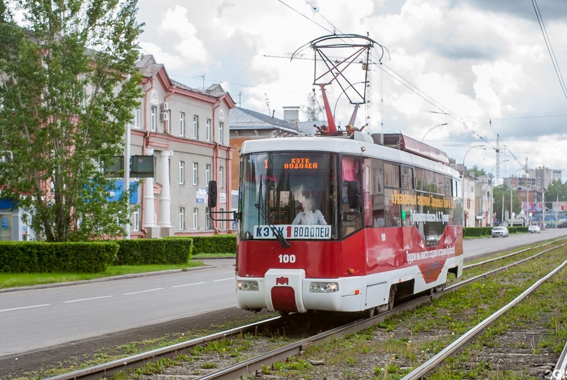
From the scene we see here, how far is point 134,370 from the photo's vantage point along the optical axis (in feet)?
28.8

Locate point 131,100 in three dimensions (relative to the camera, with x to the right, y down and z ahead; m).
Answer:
(-5.51, -3.22, 28.57)

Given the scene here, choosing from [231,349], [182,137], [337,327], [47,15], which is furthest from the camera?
[182,137]

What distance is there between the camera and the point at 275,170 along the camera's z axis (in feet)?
39.8

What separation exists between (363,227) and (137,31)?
751 inches

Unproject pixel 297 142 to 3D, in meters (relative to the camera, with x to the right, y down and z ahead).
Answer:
(0.22, -0.74, 12.28)

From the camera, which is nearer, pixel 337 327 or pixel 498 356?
pixel 498 356

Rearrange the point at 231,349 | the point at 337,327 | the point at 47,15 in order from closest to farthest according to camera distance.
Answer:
1. the point at 231,349
2. the point at 337,327
3. the point at 47,15

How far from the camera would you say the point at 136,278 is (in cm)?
2752

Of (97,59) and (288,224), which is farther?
(97,59)

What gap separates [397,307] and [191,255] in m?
19.9

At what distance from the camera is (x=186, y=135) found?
173ft

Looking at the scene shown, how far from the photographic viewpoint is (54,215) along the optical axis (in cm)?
2847

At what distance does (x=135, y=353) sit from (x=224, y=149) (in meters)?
47.6

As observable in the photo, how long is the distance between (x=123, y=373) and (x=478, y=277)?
1636 centimetres

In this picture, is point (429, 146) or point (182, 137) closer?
point (429, 146)

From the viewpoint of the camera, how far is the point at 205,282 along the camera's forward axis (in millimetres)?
24477

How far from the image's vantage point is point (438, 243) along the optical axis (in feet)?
56.9

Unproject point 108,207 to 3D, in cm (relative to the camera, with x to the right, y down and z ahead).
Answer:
(-633, 65, 2858)

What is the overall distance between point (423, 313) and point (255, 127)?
175ft

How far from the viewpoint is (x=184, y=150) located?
52.3 meters

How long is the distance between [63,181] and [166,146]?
841 inches

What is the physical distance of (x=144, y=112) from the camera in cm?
4756
